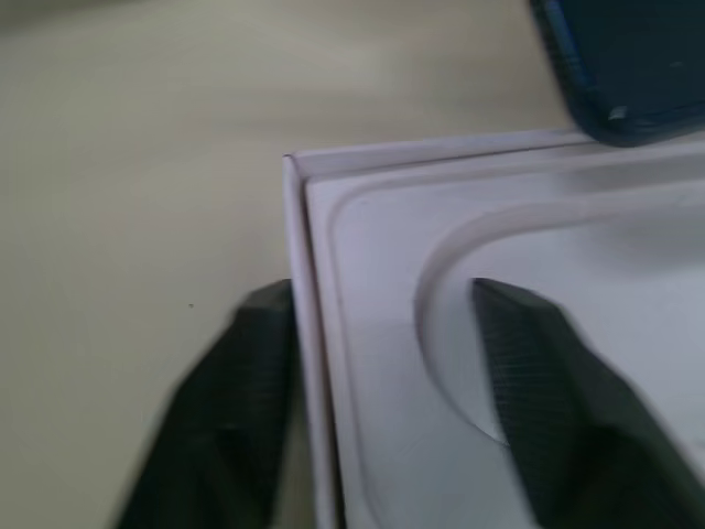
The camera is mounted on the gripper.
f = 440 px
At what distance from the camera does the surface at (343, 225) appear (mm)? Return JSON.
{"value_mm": 102}
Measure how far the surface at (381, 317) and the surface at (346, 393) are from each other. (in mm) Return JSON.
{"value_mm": 18}
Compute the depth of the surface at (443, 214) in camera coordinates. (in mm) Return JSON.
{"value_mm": 108}
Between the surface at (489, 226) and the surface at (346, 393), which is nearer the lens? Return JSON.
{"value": "surface at (346, 393)"}
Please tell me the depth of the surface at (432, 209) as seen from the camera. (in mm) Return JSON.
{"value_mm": 107}
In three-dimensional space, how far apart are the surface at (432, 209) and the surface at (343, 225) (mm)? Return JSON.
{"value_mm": 23}
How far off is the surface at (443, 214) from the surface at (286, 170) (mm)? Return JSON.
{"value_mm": 40}
